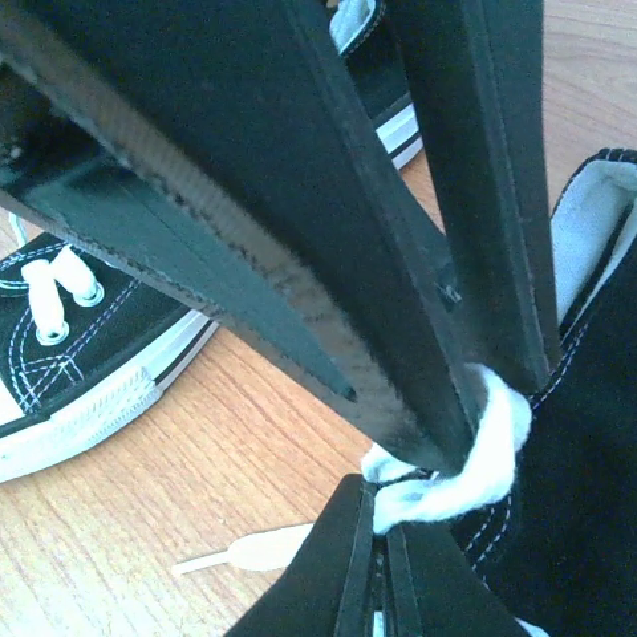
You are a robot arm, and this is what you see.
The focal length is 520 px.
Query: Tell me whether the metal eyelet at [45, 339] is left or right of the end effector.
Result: left
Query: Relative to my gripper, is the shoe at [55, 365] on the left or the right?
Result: left
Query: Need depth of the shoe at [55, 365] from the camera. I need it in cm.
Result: 16.7 cm
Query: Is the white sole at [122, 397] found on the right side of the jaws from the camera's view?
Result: no
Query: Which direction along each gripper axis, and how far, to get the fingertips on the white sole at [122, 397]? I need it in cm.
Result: left 8.8 cm, down 3.0 cm and forward 7.6 cm
